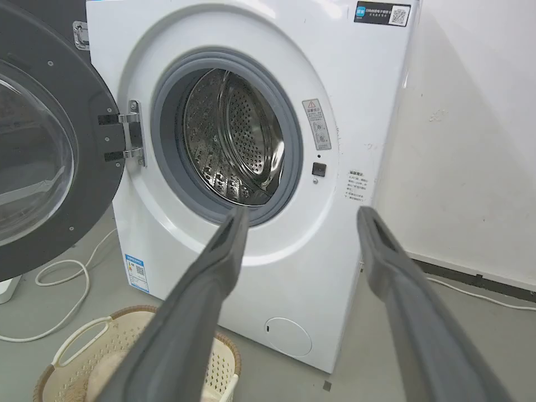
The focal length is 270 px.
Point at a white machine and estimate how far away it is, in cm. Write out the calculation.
Pixel: (201, 49)
Opposite edges: (48, 92), (374, 187)
Size in pixels = √((374 - 48)² + (187 - 92)²) = 340 px
True size ≈ 55.7 cm
Depth = focal length × true size / size in pixels = 270 × 55.7 / 340 = 44.2 cm
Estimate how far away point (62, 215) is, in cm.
50.8
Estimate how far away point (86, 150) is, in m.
0.506
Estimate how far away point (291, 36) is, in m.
0.389
